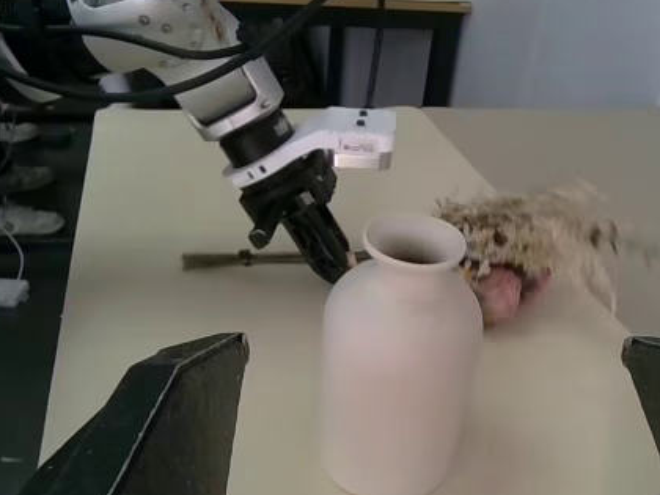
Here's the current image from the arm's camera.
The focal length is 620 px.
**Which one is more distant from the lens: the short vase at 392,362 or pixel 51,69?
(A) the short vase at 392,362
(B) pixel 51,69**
B

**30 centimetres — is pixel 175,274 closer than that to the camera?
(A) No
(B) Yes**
A

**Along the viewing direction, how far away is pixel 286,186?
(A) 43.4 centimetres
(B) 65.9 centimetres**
A

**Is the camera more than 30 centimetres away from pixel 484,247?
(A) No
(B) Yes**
B

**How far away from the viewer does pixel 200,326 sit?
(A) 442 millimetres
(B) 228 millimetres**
A

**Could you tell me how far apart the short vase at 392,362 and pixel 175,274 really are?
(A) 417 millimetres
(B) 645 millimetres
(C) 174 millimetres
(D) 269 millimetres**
D

